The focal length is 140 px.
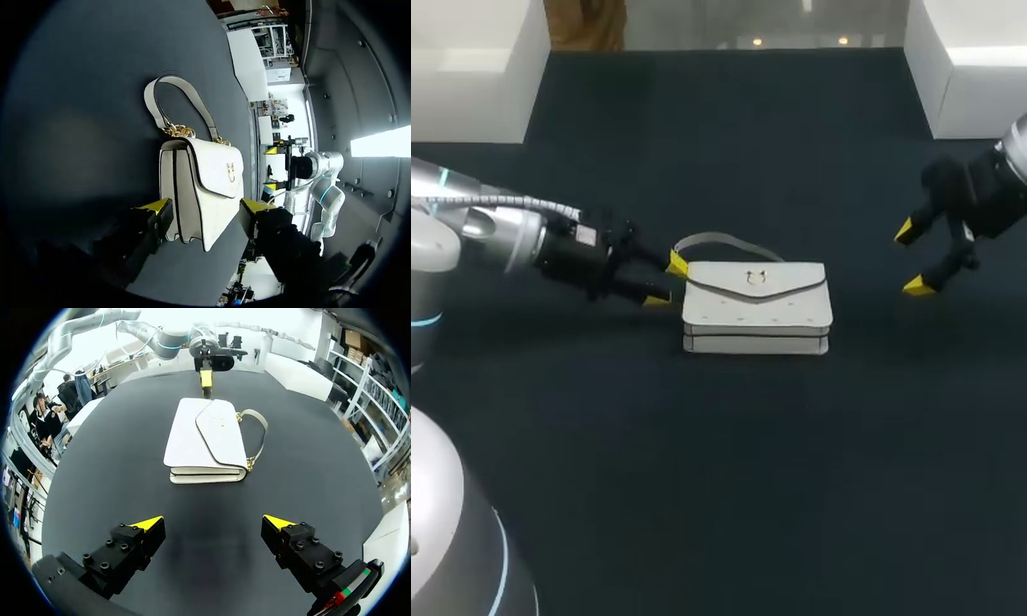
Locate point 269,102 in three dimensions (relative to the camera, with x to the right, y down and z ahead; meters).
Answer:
(2.384, -1.866, 4.356)

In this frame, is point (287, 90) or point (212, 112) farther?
point (287, 90)

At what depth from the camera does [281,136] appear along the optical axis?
13.531 feet

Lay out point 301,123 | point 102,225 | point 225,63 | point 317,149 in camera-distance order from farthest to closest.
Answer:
point 301,123, point 317,149, point 225,63, point 102,225

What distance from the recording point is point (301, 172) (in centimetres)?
33.3

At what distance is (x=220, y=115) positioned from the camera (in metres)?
0.355

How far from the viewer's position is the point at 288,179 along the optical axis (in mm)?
366

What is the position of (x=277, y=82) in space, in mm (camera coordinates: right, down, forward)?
(2479, -2415, 3713)

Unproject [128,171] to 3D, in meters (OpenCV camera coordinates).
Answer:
(-0.078, 0.018, 0.121)

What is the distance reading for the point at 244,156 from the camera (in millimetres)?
602

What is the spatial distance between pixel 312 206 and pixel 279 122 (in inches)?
123.13

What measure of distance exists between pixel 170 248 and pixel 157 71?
0.253m

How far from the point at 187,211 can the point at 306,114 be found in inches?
206.55

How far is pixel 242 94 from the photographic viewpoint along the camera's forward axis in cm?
67.8

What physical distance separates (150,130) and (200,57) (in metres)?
0.237

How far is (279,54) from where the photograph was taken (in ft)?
8.344

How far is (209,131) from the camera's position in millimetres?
287

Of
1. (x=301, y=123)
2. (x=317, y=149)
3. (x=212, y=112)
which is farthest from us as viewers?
(x=301, y=123)

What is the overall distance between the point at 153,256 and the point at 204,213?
10.0 cm

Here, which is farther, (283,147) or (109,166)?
(283,147)

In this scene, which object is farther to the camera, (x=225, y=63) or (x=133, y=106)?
(x=225, y=63)

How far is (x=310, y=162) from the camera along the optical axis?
307mm

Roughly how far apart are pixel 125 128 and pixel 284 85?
16.494 ft
